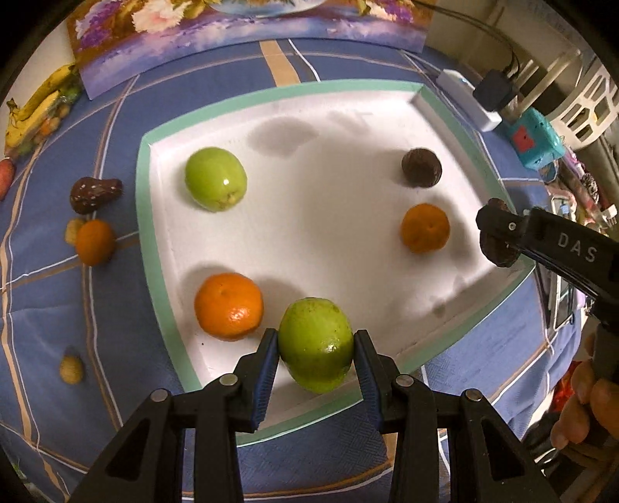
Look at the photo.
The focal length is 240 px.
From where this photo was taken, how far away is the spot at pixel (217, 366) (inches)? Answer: 5.1 inches
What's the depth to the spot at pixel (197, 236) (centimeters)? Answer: 14.4 centimeters
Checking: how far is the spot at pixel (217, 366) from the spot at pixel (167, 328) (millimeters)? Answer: 40 millimeters
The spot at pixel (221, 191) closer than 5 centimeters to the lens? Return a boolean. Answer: false
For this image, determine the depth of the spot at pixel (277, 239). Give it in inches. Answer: 5.9 inches
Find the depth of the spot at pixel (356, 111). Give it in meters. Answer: 0.187 meters
